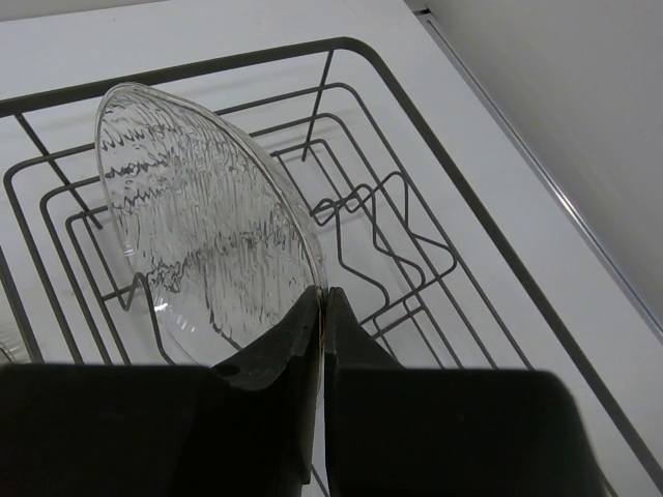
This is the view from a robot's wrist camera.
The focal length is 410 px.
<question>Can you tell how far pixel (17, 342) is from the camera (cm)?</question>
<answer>25.4 cm</answer>
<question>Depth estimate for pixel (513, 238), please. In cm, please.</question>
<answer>41.6 cm</answer>
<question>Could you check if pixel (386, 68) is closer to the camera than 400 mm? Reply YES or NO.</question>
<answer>YES</answer>
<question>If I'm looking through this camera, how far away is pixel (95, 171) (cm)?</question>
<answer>31.2 cm</answer>
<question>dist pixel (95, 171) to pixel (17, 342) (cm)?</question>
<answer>13.3 cm</answer>
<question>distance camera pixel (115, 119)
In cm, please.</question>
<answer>16.4 cm</answer>
